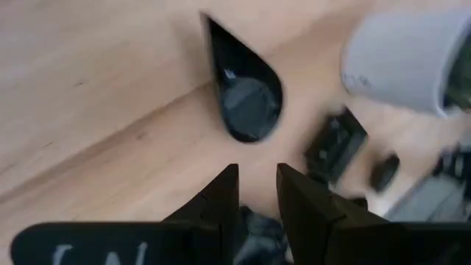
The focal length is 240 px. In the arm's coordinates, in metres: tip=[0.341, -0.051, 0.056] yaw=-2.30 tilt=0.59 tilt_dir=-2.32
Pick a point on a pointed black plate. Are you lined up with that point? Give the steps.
Pointed black plate: at (249, 93)
Spot straight below the gripper: (200, 136)
Offset right in the picture ≈ 0.026 m
Offset up in the picture ≈ 0.029 m
Picture right, in the arm's axes = (cos(yaw), sin(yaw)) = (cos(-2.30), sin(-2.30)) = (-0.666, -0.746)
Picture up, in the arm's axes = (-sin(yaw), cos(yaw)) = (0.746, -0.666)
Move = offset right × picture right + offset up × picture up = 0.026 × (-0.666, -0.746) + 0.029 × (0.746, -0.666) = (0.004, -0.039) m
New position = tip + move = (0.341, -0.051) + (0.004, -0.039) = (0.345, -0.090) m
Distance to move = √(0.004² + (-0.039)²) = 0.039 m
Lined up (within 0.02 m)? 0.039 ≥ 0.02, so no
